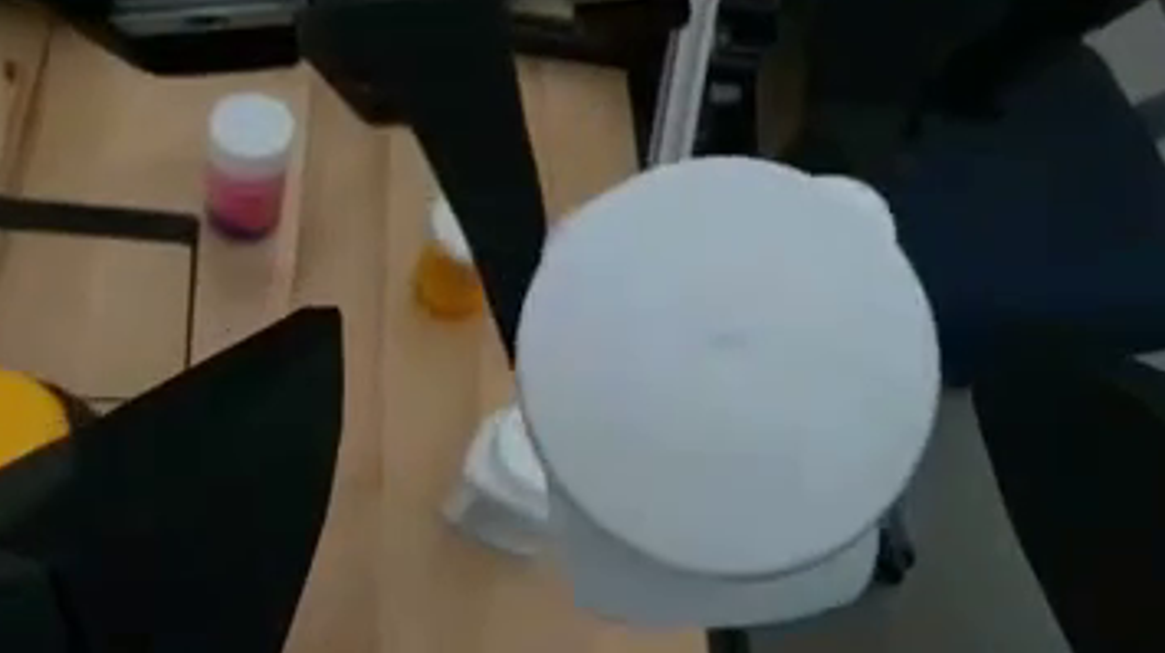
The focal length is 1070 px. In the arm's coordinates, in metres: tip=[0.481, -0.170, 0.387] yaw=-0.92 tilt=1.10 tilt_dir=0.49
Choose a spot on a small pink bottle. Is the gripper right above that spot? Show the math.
Small pink bottle: at (251, 119)
Where the gripper would land: (680, 369)
Offset right in the picture ≈ -0.077 m
Offset up in the picture ≈ 0.281 m
Picture right, in the arm's axes = (cos(yaw), sin(yaw)) = (cos(-0.92), sin(-0.92)) = (0.606, -0.796)
Picture up, in the arm's axes = (-sin(yaw), cos(yaw)) = (0.796, 0.606)
Move = offset right × picture right + offset up × picture up = -0.077 × (0.606, -0.796) + 0.281 × (0.796, 0.606) = (0.177, 0.232) m
New position = tip + move = (0.481, -0.170) + (0.177, 0.232) = (0.658, 0.062) m
Length of the move = √(0.177² + 0.232²) = 0.292 m
Lined up (within 0.02 m)? 0.292 ≥ 0.02, so no
